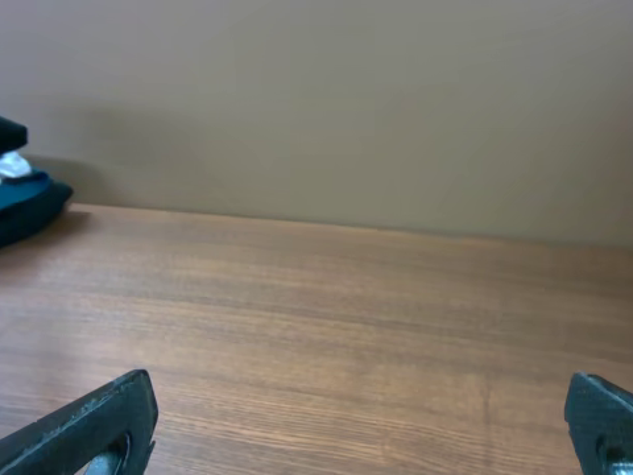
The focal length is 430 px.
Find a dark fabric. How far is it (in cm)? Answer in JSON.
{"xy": [27, 217], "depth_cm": 56.4}
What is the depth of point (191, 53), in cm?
55.7
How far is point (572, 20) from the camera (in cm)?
49.3
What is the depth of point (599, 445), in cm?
8.3
